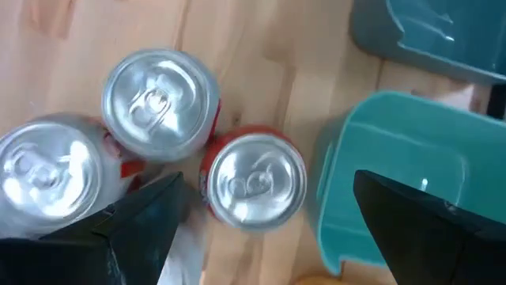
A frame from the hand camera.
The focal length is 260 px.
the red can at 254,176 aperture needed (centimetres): 6
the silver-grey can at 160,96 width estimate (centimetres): 6
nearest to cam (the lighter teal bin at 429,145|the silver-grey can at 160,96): silver-grey can
